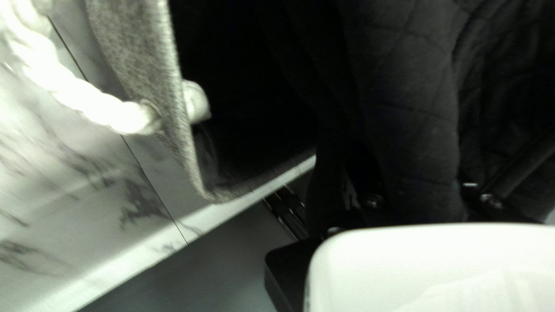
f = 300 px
farther of the surface at column 268, row 241 and the surface at column 183, row 182: the surface at column 268, row 241
distance from camera to the surface at column 424, row 231: 78 mm
nearer to lens (the surface at column 145, row 218 / the surface at column 296, row 288): the surface at column 296, row 288
camera range to the surface at column 104, row 217: 311 mm
the surface at column 449, row 238 z distance from camera: 76 mm
